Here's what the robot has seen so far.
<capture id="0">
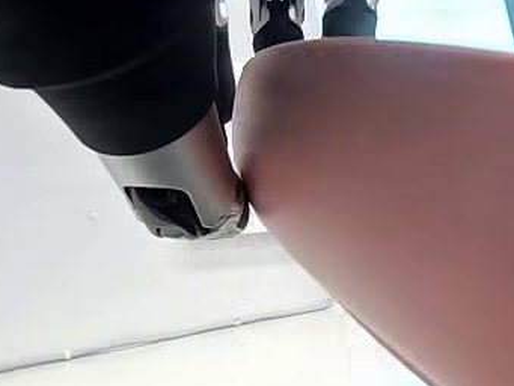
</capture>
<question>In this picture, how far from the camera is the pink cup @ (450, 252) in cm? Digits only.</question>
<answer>6.6</answer>
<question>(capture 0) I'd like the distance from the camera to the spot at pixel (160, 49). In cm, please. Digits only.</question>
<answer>6.5</answer>
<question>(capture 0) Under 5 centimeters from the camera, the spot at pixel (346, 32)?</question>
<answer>no</answer>
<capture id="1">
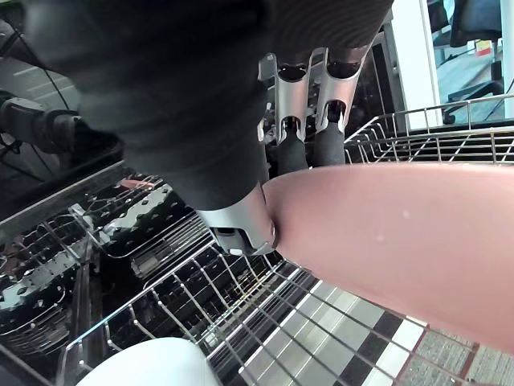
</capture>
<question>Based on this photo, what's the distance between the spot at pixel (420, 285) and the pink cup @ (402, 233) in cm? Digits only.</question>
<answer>1.7</answer>
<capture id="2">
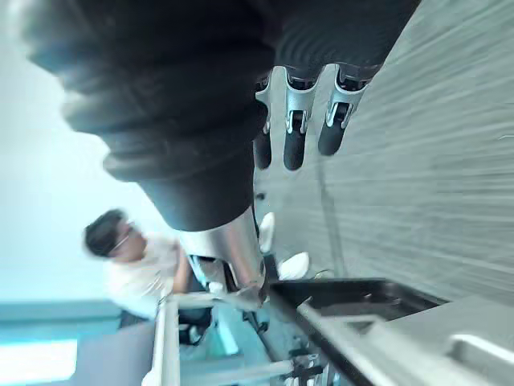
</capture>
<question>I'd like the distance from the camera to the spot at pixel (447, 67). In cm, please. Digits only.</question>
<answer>68.9</answer>
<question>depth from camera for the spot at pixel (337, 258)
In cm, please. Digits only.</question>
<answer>109.2</answer>
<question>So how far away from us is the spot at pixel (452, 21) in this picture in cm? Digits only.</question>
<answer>67.6</answer>
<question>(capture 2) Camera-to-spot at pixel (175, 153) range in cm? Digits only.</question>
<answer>6.6</answer>
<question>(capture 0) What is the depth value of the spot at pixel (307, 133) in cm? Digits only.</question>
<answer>9.6</answer>
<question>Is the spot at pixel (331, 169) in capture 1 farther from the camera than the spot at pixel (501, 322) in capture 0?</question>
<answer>yes</answer>
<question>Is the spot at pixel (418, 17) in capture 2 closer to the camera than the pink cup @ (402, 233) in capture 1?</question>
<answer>no</answer>
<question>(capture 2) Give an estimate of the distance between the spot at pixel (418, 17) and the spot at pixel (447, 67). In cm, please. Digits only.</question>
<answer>23.9</answer>
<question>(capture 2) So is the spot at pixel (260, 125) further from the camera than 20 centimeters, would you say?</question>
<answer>no</answer>
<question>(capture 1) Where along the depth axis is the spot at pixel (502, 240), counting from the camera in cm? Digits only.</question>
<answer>5.9</answer>
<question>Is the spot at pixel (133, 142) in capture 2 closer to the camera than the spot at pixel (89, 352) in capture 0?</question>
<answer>yes</answer>
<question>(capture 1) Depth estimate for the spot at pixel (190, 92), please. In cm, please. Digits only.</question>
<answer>5.1</answer>
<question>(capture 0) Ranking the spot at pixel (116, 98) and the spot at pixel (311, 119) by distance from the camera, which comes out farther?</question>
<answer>spot at pixel (311, 119)</answer>
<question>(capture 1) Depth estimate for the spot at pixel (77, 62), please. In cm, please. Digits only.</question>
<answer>4.4</answer>
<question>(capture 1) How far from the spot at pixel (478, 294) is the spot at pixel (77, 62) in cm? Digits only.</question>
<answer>10.9</answer>
